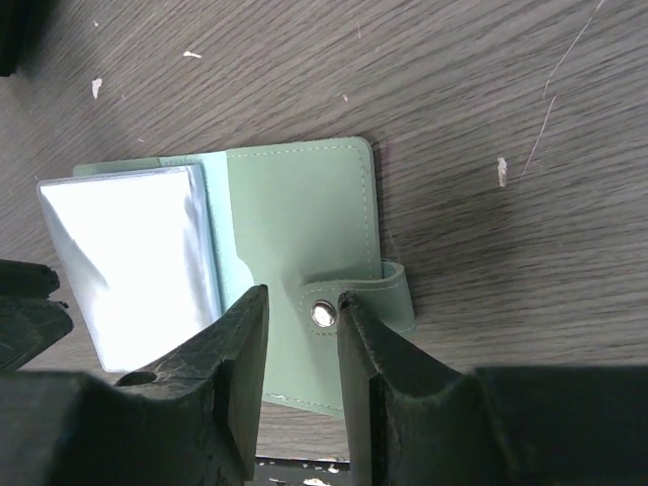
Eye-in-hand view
distance from camera to pixel (441, 262)?
a. 140 mm
b. 81 mm
c. 241 mm
=> a.
distance from camera to pixel (459, 27)?
a. 61 mm
b. 87 mm
c. 122 mm
d. 43 mm
=> c.
distance from camera to pixel (274, 192)?
a. 352 mm
b. 162 mm
=> b.
distance from camera to pixel (509, 97)?
a. 76 mm
b. 120 mm
=> b.
distance from camera to pixel (396, 343)?
a. 294 mm
b. 96 mm
c. 203 mm
d. 140 mm
=> b.
distance from camera to pixel (128, 28)?
a. 118 mm
b. 185 mm
c. 76 mm
=> b.
